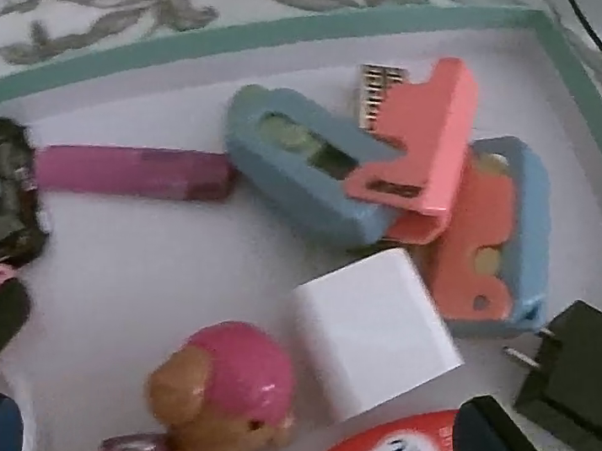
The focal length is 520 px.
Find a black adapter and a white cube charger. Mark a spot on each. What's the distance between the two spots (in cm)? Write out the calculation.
Black adapter: pixel (600, 383), depth ≈ 12.9 cm
White cube charger: pixel (371, 326), depth ≈ 14.5 cm
Difference across the image ≈ 7.8 cm
Depth difference = 14.5 − 12.9 = 1.6 cm
Distance = √(difference across the image² + depth difference²) = √(7.8² + 1.6²) = 8.0 cm
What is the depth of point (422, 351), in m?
0.140
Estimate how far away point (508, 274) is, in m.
0.143
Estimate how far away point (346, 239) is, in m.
0.159
